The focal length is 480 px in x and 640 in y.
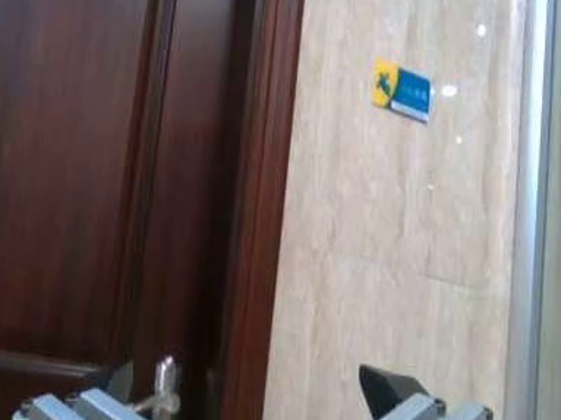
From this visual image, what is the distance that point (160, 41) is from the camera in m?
0.789

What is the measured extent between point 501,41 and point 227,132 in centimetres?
57.7

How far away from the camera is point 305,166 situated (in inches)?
30.87

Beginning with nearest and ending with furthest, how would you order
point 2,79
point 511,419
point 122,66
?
point 2,79 < point 122,66 < point 511,419

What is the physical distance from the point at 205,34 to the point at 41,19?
27.0 cm

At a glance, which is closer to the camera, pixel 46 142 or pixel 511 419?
pixel 46 142

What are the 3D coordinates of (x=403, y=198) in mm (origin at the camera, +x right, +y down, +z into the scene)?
(213, -15, 862)

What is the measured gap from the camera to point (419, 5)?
2.988 ft

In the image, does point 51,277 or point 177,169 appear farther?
point 177,169

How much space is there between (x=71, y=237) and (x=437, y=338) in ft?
2.085

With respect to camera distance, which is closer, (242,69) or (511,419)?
(242,69)

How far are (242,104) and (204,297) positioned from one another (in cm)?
24.8

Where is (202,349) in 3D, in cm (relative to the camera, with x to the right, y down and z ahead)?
(-12.7, 17.1, 76.5)

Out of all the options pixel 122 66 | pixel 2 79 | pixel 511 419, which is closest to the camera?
pixel 2 79

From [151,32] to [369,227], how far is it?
0.444 meters

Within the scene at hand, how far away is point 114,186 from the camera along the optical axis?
0.741m

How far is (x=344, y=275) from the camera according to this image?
798mm

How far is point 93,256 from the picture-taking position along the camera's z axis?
719mm

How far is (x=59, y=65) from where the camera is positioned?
0.715m

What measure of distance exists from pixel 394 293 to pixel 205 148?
373mm

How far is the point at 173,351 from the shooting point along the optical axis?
763mm

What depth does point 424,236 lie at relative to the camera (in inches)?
34.40

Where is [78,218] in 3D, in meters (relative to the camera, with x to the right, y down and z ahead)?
(-0.317, 0.010, 0.713)
